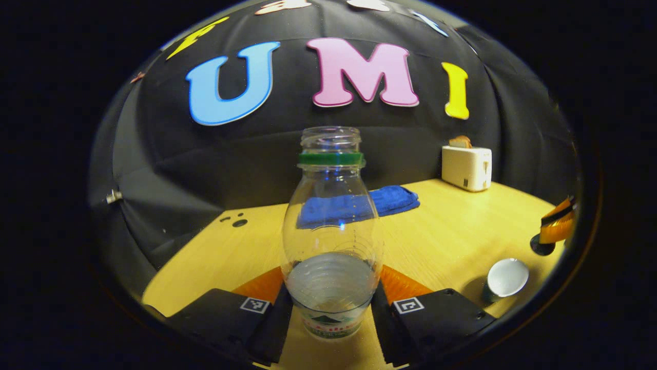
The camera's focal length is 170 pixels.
Input: Estimate the camera's range to the bottle near (332, 242). Give it in inches.
Output: 3.1
Input: What's the depth of the point at (352, 167) in this frame in inches?
Output: 3.2
Input: Distance of the point at (387, 132) from the lens in inches?
Output: 19.2
Input: how far between the point at (322, 283) and the bottle near (332, 242)
Give it in inches.
Output: 1.1
Input: Is the distance from the camera to the point at (322, 181) greater than the distance to the point at (370, 175)?
Output: no
Input: Tell me how far into the scene the point at (322, 283) sits, measured from the camera. Give it in inches.
Output: 3.0
Input: what depth is the point at (360, 220) at
Give it in inches.
Output: 3.1
Input: If I drew a straight line from the point at (370, 175) to the point at (387, 132), how long would it be in inches?
Output: 7.0
